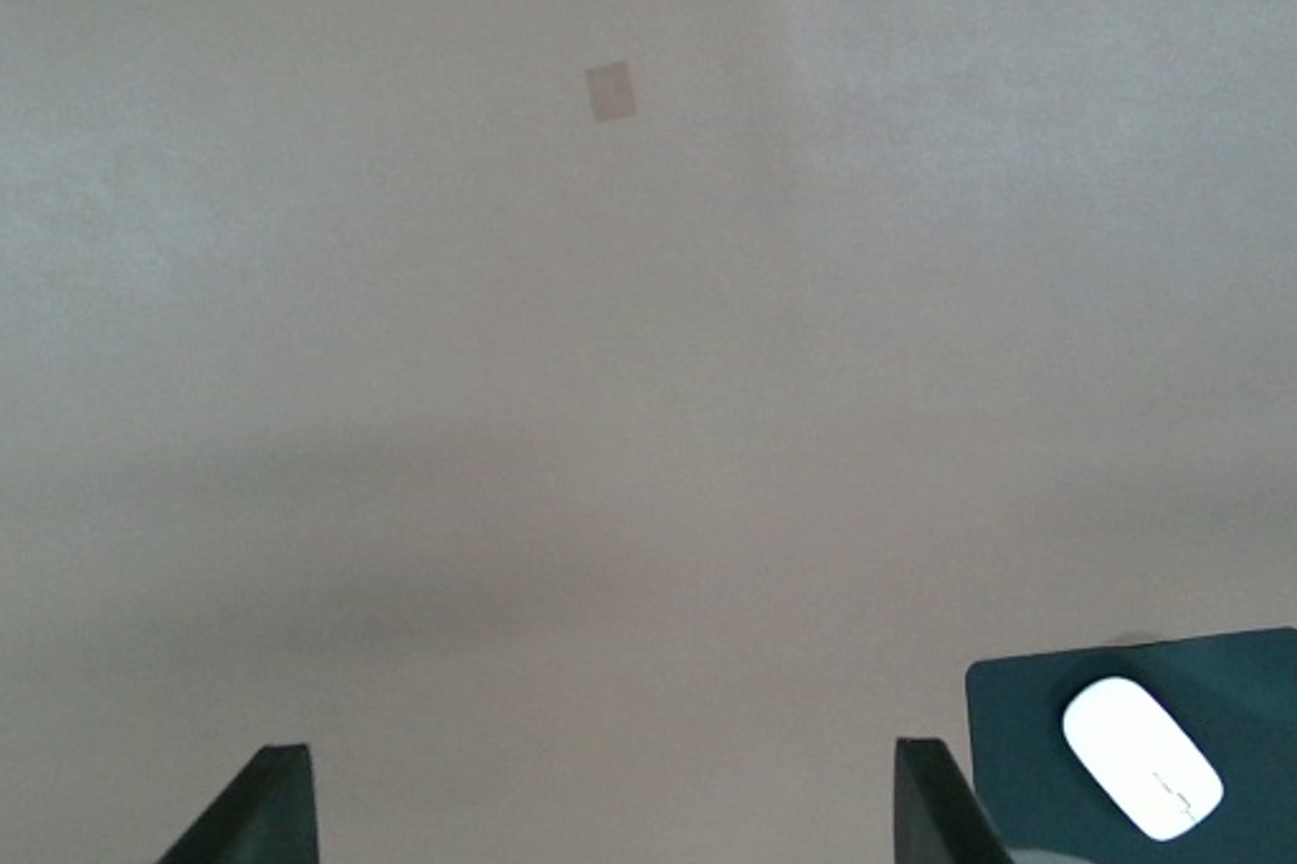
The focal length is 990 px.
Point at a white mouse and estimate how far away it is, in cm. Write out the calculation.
Position in the image: (1138, 756)
Edges: (1105, 787), (1176, 726)
Size in the image = √((1176 − 1105)² + (787 − 726)²) = 94 px
True size ≈ 5.5 cm
Depth = focal length × true size / size in the image = 990 × 5.5 / 94 = 57.9 cm
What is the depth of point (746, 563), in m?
0.581
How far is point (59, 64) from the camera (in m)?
0.541
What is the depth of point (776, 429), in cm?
57.0
